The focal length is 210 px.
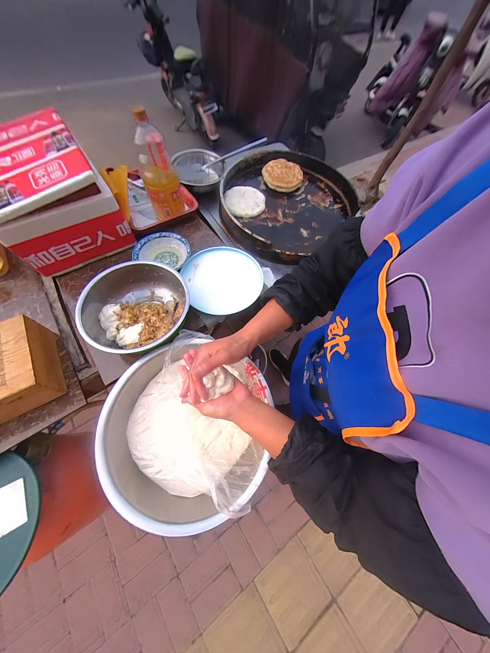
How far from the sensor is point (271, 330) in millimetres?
369

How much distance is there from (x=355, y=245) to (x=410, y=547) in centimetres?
33.6

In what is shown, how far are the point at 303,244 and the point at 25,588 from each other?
1794 millimetres

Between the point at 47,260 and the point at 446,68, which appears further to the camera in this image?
the point at 446,68

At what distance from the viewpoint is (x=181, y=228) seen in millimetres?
782

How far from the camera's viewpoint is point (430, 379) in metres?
0.169

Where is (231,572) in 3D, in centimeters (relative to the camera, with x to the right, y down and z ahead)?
(-6.1, 107.8, 90.1)

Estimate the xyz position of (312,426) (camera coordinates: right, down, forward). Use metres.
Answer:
(0.105, 0.157, 0.323)

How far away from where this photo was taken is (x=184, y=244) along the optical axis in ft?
2.237

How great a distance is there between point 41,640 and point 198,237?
1.686 metres

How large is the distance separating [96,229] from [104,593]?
1447 millimetres

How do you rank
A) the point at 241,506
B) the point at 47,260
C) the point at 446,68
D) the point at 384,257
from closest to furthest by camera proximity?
the point at 384,257, the point at 241,506, the point at 47,260, the point at 446,68

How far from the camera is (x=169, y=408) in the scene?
1.675 feet

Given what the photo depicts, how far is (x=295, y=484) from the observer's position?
281 millimetres

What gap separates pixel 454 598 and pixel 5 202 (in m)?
0.954

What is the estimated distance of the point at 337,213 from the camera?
0.861 meters

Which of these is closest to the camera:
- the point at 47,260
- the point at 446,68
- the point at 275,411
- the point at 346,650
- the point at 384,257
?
the point at 384,257

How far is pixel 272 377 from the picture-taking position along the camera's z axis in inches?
50.40

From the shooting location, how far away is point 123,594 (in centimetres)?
87.3

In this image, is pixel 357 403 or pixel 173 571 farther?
pixel 173 571

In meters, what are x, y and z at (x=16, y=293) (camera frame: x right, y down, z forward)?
(-0.696, -0.101, 0.627)

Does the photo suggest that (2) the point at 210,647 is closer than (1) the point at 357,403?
No

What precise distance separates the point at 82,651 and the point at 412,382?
5.186ft
